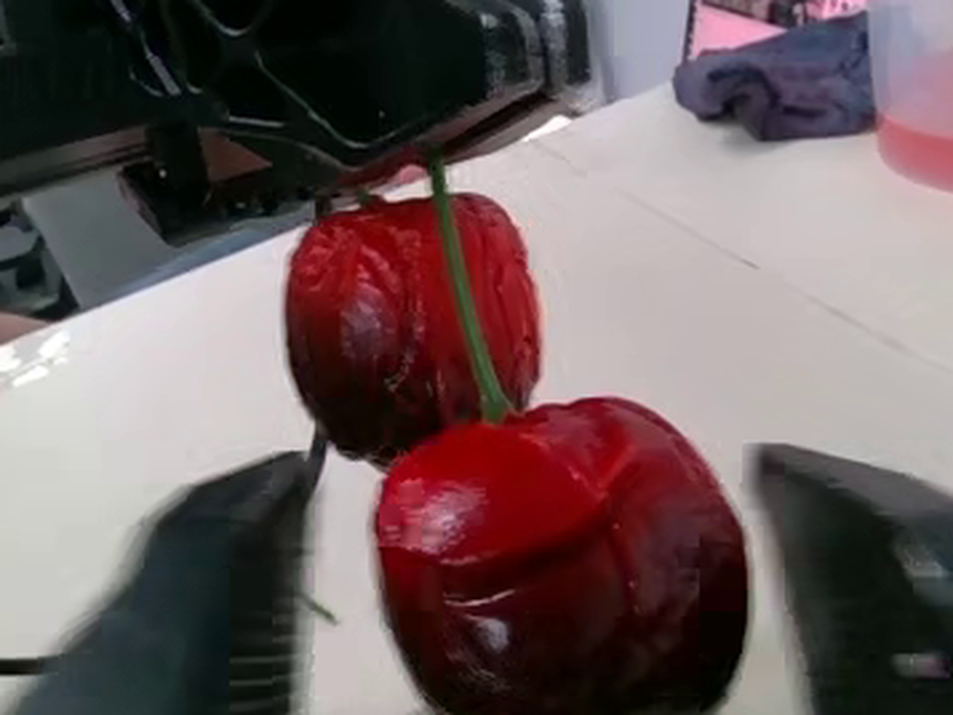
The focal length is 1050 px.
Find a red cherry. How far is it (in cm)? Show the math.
Pixel: (564, 542)
Edges: (391, 623), (746, 567)
Span in pixels = √((746 - 391)² + (623 - 567)²) = 359 px
Physical span ≈ 2.9 cm
Depth = focal length × physical span / span in pixels = 1050 × 2.9 / 359 = 8.5 cm
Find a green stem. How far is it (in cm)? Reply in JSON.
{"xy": [481, 377], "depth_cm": 10.1}
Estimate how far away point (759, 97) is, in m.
0.624
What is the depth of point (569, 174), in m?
0.668
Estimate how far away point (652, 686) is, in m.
0.081
